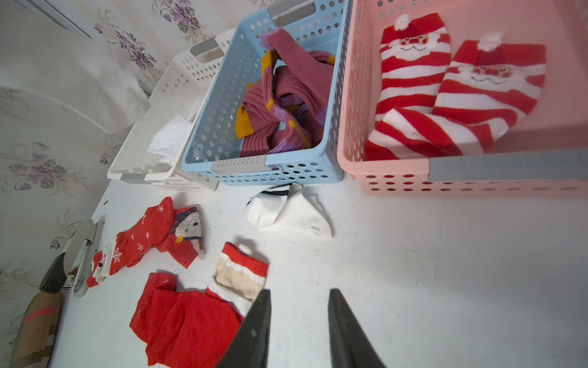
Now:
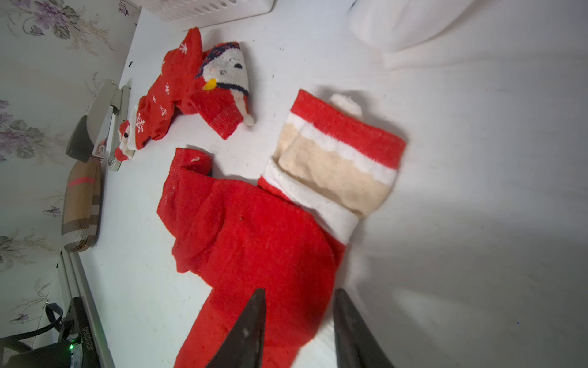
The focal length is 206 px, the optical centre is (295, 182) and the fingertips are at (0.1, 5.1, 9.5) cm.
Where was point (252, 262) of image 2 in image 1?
[201, 340]
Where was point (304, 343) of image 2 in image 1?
out of view
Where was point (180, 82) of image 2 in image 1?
[157, 231]
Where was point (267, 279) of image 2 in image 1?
[209, 348]
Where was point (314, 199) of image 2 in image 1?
[232, 296]
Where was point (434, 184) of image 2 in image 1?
[277, 281]
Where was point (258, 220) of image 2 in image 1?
[205, 314]
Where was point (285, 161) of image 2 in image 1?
[219, 278]
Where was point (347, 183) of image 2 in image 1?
[247, 285]
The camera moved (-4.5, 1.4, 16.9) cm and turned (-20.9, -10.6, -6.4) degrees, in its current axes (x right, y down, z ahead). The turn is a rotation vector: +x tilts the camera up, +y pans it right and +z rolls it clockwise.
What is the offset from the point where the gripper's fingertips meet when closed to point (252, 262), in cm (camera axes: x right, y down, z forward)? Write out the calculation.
Same point in image 1: (201, 340)
Lens distortion: small, but non-square pixels can throw off triangulation
Depth by eye ≈ 13.3 cm
Right of the camera ≈ -2.8 cm
Down from the camera ≈ 4.8 cm
Offset = (right, down, depth) − fingertips = (-2.8, 4.8, 13.3) − (0.1, 5.1, 9.5) = (-2.9, -0.3, 3.8) cm
Between the fingers? no
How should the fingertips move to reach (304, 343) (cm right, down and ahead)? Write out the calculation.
Same point in image 1: out of view, so can't triangulate
Depth by eye ≈ 11.5 cm
Right of the camera ≈ 0.5 cm
Down from the camera ≈ 8.4 cm
Offset = (right, down, depth) − fingertips = (0.5, 8.4, 11.5) − (0.1, 5.1, 9.5) = (0.4, 3.3, 2.0) cm
Between the fingers? no
